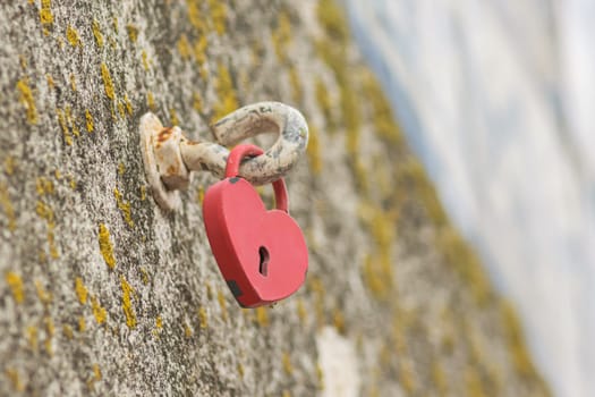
the padlock shackle estimated length: 2.6 centimetres
length estimate for the red padlock @ (254,237): 4.9 centimetres
the padlock shackle camera range: 50.4 centimetres
